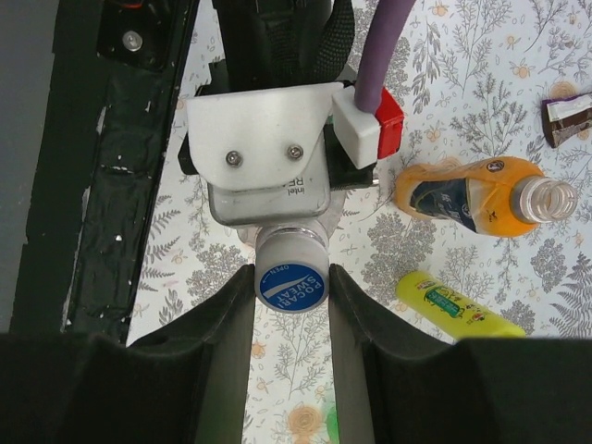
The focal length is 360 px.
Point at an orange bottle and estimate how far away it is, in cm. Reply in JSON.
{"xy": [500, 196], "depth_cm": 26.7}
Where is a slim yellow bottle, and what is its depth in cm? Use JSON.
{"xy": [445, 307], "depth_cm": 36.3}
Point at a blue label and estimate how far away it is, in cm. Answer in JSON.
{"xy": [292, 287], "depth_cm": 13.4}
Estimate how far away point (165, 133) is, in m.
0.402
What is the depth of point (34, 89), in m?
0.375
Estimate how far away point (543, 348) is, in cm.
3.3
